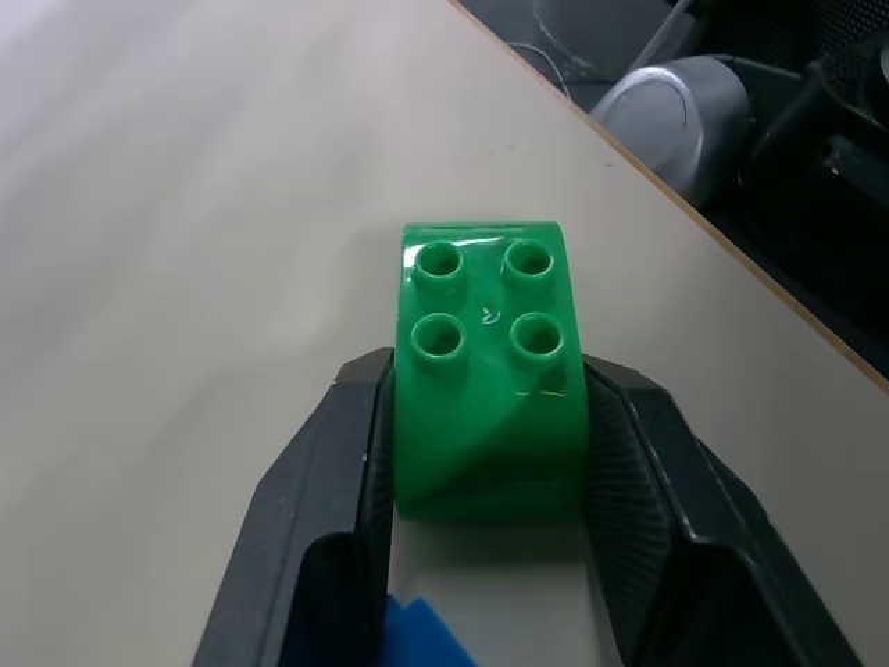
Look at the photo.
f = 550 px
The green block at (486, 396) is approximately 29 millimetres in width.
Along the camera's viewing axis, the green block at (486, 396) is 84 millimetres out.
